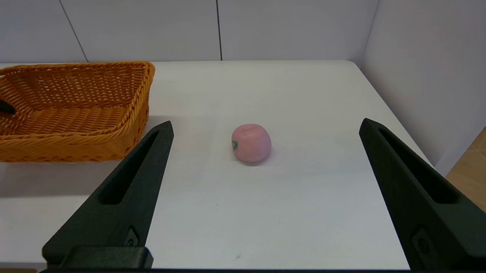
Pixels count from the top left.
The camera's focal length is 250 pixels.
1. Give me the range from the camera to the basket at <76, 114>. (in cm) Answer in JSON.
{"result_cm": 48.5}
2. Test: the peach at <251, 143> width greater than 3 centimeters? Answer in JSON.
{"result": true}
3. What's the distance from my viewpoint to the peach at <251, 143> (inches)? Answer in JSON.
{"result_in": 14.6}
